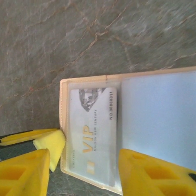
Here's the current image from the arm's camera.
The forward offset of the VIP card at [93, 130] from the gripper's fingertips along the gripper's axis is 0.05m.
